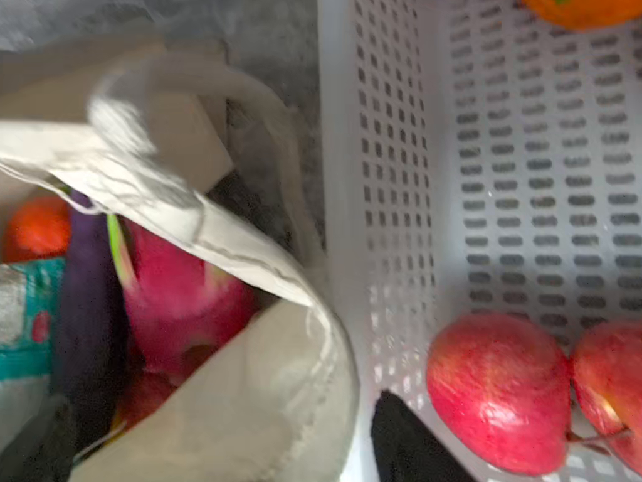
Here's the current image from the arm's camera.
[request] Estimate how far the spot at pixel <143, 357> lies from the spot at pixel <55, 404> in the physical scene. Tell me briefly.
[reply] Looks like 0.182 meters.
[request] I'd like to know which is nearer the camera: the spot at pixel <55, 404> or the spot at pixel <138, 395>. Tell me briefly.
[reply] The spot at pixel <55, 404>, by the look of it.
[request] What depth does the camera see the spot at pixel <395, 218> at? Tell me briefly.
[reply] Roughly 0.222 meters.
